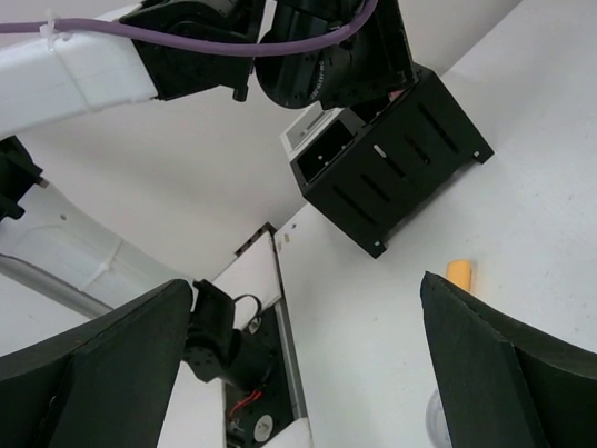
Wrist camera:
**Question:** What is the distance between the camera and the point at (15,222)? I need it in m.
**Answer:** 0.382m

**Question:** How far into the scene is the point at (179,87), counting from the camera? I need it in m.
**Answer:** 0.306m

**Question:** Which one's nearer, the point at (63,346) or the point at (257,349)?
**Answer:** the point at (63,346)

**Question:** Can you tell me which is farther away, the point at (98,163) or the point at (528,447)?
**Answer:** the point at (98,163)

**Question:** If I'm looking through this camera, how far away is the point at (115,196)? I need it in m.
**Answer:** 0.767m

